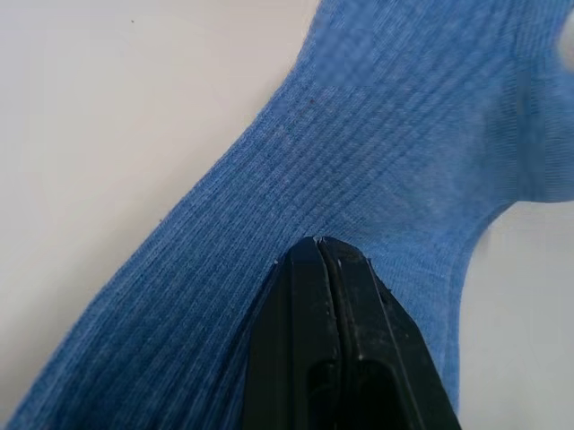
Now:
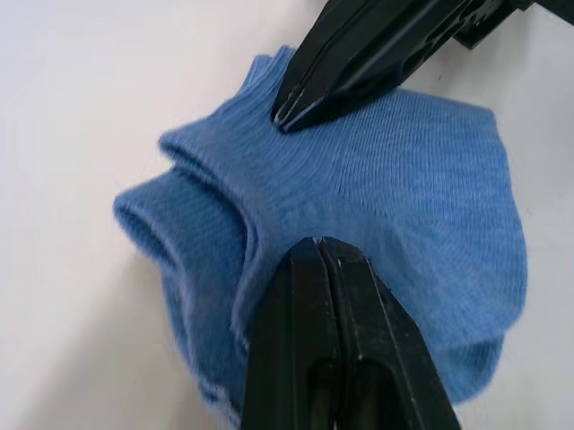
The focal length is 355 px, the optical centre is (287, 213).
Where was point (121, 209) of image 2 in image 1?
moved
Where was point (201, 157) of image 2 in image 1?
moved
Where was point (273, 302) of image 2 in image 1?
on the gripper
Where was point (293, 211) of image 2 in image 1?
moved
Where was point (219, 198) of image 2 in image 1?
moved
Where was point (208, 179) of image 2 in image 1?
moved
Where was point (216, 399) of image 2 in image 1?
out of view
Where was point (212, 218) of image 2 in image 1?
moved
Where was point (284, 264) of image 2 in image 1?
on the gripper
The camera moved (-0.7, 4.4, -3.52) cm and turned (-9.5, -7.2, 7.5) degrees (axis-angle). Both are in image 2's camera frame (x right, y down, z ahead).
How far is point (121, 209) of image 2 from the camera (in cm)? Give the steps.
Same point in image 1: it moved, so can't triangulate
Depth ~ 8.3 cm
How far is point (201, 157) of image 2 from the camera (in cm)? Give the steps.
Same point in image 1: it moved, so can't triangulate
Depth ~ 8.7 cm
